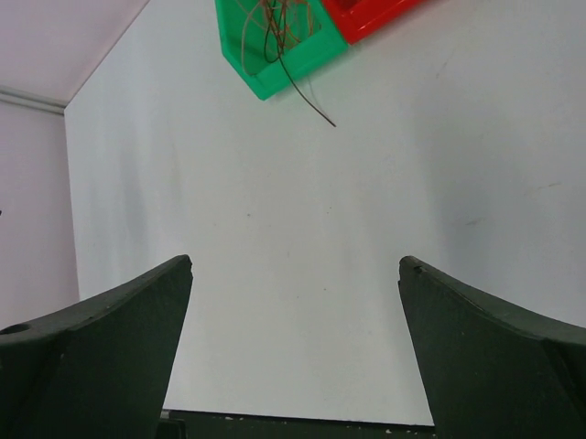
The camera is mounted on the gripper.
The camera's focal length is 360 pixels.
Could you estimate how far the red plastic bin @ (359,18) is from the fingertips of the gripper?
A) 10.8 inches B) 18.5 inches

A)

